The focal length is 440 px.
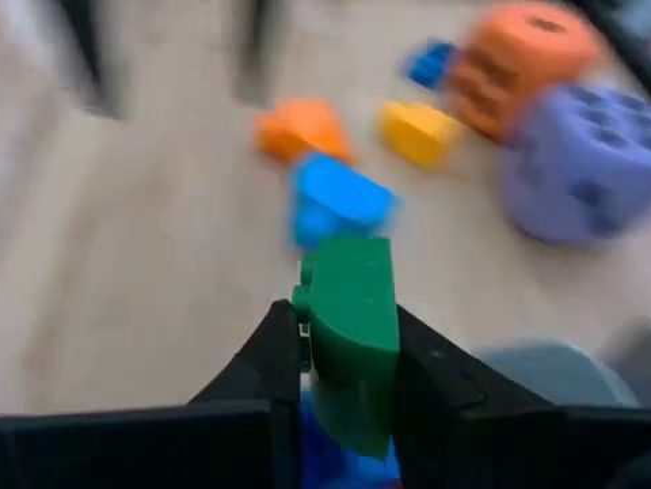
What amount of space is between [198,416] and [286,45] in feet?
1.43

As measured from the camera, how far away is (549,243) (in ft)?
1.03

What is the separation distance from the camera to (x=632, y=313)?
0.29 meters

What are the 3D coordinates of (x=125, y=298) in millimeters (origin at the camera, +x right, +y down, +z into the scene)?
(-116, 31, 246)

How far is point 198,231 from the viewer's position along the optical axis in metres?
0.28

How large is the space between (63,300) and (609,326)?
32.7 centimetres

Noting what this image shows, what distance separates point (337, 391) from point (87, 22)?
0.12m

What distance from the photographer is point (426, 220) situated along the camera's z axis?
0.31 metres

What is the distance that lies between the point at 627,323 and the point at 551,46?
0.636ft

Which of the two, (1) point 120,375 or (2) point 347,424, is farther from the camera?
(1) point 120,375

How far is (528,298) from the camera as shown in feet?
0.93

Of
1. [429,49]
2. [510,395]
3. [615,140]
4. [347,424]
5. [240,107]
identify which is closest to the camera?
[510,395]

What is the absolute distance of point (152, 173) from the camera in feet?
1.00

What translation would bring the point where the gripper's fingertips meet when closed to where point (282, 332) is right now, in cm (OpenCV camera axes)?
(-1.2, -0.2, -2.3)

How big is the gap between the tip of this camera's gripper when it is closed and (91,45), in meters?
0.10

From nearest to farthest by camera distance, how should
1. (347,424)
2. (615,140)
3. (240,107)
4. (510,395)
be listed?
(510,395)
(347,424)
(615,140)
(240,107)

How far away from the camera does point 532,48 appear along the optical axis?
31.6 cm

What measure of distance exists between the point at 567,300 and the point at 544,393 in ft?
0.37

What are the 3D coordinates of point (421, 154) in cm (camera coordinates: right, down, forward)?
(7.1, -6.7, 33.3)

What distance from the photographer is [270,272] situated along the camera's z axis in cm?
27.0

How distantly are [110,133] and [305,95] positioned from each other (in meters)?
0.16

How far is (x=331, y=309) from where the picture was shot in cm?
9.6

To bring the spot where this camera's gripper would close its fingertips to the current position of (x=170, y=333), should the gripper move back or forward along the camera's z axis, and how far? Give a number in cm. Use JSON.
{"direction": "forward", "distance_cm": 12.8}

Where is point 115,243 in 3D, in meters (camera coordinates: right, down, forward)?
(-0.131, 0.000, 0.266)

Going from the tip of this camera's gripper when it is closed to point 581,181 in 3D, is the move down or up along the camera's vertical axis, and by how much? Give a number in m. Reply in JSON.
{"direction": "up", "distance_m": 0.056}

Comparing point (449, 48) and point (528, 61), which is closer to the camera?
point (528, 61)

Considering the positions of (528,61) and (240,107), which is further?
(240,107)
